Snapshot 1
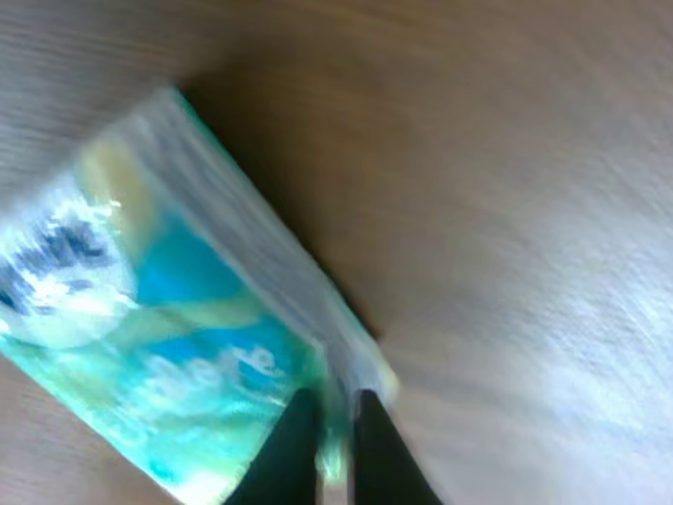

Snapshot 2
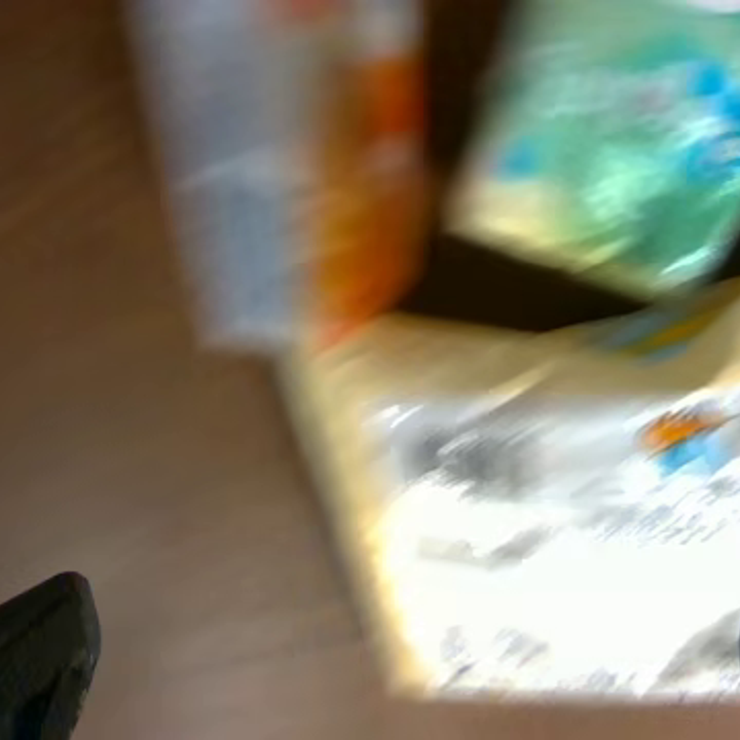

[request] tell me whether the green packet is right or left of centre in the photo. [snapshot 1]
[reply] Left
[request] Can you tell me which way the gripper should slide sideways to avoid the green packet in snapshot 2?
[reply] Left
